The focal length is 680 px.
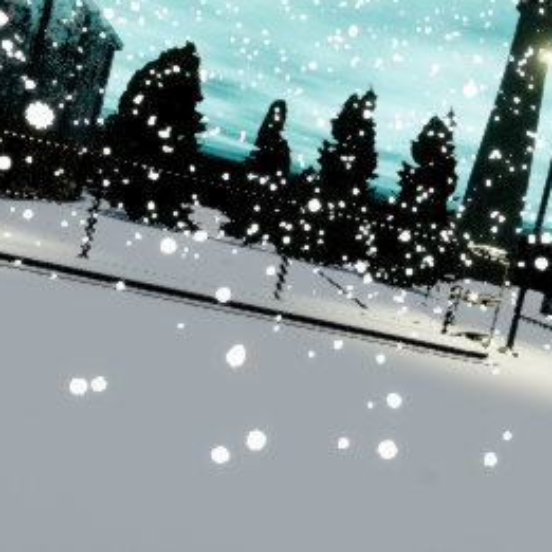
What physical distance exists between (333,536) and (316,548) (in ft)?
1.18

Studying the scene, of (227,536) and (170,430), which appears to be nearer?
(227,536)

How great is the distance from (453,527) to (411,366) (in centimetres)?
911

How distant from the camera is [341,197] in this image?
50.6 m

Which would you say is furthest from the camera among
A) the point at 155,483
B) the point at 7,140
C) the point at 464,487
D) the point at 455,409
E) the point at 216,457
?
the point at 7,140

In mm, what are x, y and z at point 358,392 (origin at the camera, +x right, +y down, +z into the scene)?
(1547, 2047, 11955)

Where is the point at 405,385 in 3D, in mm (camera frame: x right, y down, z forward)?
(2658, 2186, 13319)

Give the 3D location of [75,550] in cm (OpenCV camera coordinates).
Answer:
(-135, 193, 517)

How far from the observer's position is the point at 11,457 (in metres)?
6.61

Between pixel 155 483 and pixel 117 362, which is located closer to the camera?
pixel 155 483

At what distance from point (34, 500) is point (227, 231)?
46450 millimetres

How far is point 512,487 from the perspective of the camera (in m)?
8.32

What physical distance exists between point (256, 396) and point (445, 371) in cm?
728

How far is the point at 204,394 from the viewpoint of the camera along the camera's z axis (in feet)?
32.4

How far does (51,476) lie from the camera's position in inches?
250

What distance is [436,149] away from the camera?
146 ft

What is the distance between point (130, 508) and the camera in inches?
235

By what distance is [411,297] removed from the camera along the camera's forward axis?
1511 inches

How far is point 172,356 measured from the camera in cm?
1187

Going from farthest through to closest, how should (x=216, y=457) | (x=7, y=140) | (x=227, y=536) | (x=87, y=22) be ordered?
(x=87, y=22) > (x=7, y=140) > (x=227, y=536) > (x=216, y=457)

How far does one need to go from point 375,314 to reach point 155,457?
16.7m

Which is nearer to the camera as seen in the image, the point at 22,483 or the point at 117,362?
the point at 22,483

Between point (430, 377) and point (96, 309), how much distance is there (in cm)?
719
